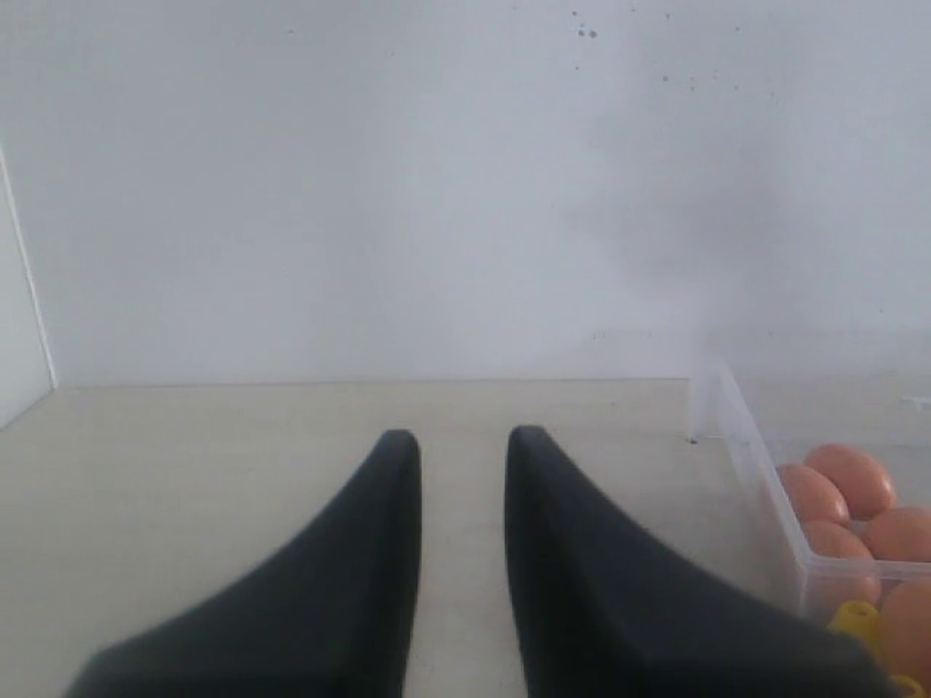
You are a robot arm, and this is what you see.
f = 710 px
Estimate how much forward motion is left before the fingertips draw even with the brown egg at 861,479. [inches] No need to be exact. The brown egg at 861,479 is 11 in ahead.
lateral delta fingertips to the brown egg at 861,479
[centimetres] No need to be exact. 25 cm to the right to line up with the brown egg at 861,479.
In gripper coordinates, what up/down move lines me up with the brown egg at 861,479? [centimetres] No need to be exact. The up/down move of the end effector in its own frame that lines it up with the brown egg at 861,479 is 18 cm down.
